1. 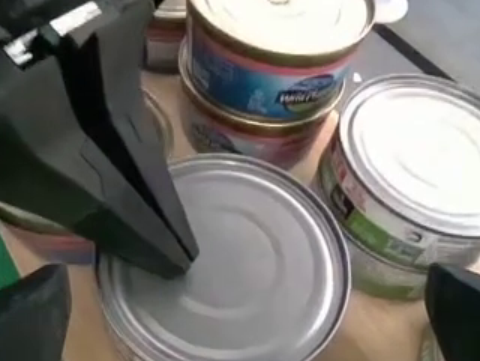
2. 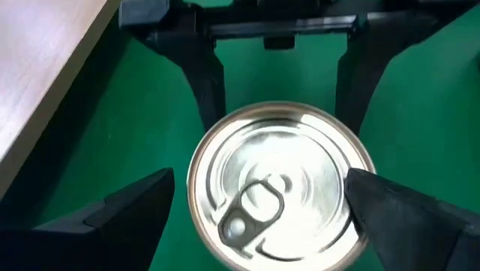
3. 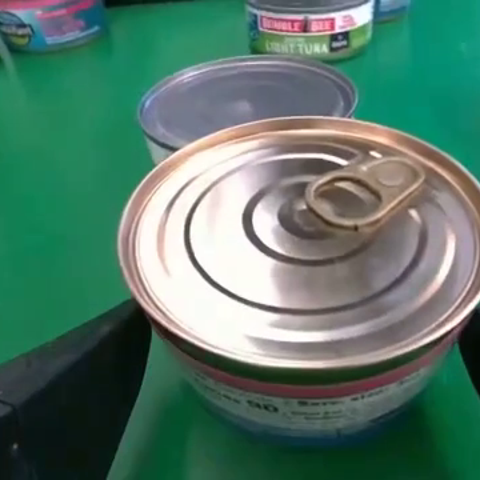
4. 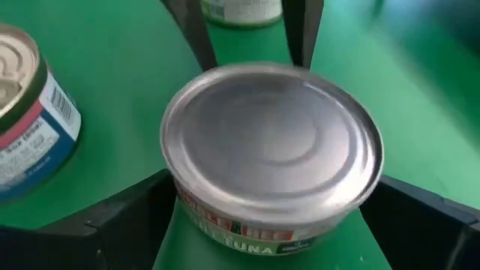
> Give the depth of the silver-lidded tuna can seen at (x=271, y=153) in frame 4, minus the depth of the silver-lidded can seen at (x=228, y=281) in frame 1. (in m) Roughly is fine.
-0.07 m.
